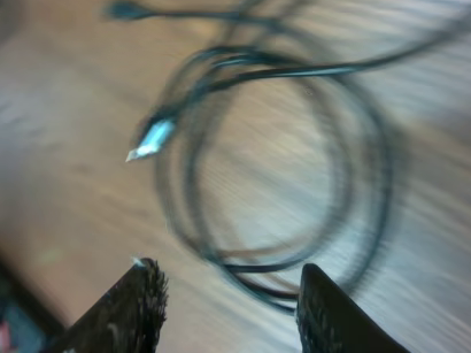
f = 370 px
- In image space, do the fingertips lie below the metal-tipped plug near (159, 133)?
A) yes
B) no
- A) yes
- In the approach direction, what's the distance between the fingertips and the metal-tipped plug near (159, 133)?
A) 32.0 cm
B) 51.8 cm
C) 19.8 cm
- C) 19.8 cm
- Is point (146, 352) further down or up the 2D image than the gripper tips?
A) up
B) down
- B) down
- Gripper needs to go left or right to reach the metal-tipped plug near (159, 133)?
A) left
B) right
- A) left
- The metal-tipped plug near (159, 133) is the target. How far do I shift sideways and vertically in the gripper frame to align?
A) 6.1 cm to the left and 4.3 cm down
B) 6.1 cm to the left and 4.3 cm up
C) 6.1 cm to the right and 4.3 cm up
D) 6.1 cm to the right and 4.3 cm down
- A) 6.1 cm to the left and 4.3 cm down
